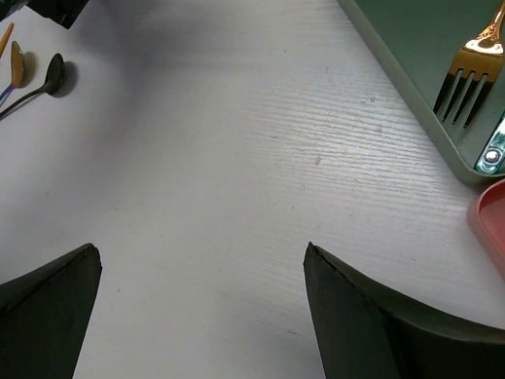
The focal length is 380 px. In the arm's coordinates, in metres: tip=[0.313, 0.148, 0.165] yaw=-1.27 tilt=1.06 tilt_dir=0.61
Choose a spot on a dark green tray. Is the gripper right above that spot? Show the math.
Dark green tray: at (414, 17)
Going straight down, the gripper lands at: (307, 251)
Gap right in the picture ~ 0.078 m
Gap up in the picture ~ 0.159 m
Picture right, in the arm's axes = (cos(yaw), sin(yaw)) = (cos(-1.27), sin(-1.27)) = (0.296, -0.955)
Picture up, in the arm's axes = (-sin(yaw), cos(yaw)) = (0.955, 0.296)
Move = gap right * picture right + gap up * picture up = 0.078 * (0.296, -0.955) + 0.159 * (0.955, 0.296) = (0.175, -0.027) m
Target = tip + move = (0.313, 0.148) + (0.175, -0.027) = (0.488, 0.121) m
Length of the move = sqrt(0.175**2 + (-0.027)**2) = 0.177 m
Lined up (within 0.02 m)? 0.177 >= 0.02, so no
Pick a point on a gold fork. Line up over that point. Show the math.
Gold fork: at (481, 57)
Going straight down, the gripper lands at: (307, 251)
Gap right in the picture ~ 0.113 m
Gap up in the picture ~ 0.119 m
Picture right, in the arm's axes = (cos(yaw), sin(yaw)) = (cos(-1.27), sin(-1.27)) = (0.296, -0.955)
Picture up, in the arm's axes = (-sin(yaw), cos(yaw)) = (0.955, 0.296)
Move = gap right * picture right + gap up * picture up = 0.113 * (0.296, -0.955) + 0.119 * (0.955, 0.296) = (0.147, -0.073) m
Target = tip + move = (0.313, 0.148) + (0.147, -0.073) = (0.460, 0.075) m
Length of the move = sqrt(0.147**2 + (-0.073)**2) = 0.164 m
Lined up before the move (within 0.02 m)? 0.164 >= 0.02, so no
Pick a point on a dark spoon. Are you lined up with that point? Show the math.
Dark spoon: at (54, 78)
Going straight down, the gripper lands at: (307, 251)
Gap right in the picture ~ -0.259 m
Gap up in the picture ~ 0.178 m
Picture right, in the arm's axes = (cos(yaw), sin(yaw)) = (cos(-1.27), sin(-1.27)) = (0.296, -0.955)
Picture up, in the arm's axes = (-sin(yaw), cos(yaw)) = (0.955, 0.296)
Move = gap right * picture right + gap up * picture up = -0.259 * (0.296, -0.955) + 0.178 * (0.955, 0.296) = (0.093, 0.300) m
Target = tip + move = (0.313, 0.148) + (0.093, 0.300) = (0.406, 0.448) m
Length of the move = sqrt(0.093**2 + 0.300**2) = 0.314 m
Lined up (within 0.02 m)? 0.314 >= 0.02, so no
